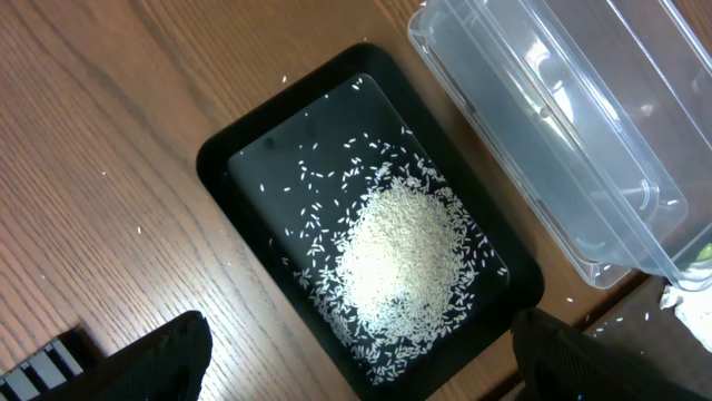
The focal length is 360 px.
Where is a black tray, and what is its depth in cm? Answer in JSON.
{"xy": [278, 133], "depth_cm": 32.7}
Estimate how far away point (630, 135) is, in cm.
36.6
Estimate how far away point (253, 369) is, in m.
0.315
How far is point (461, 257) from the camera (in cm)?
34.1
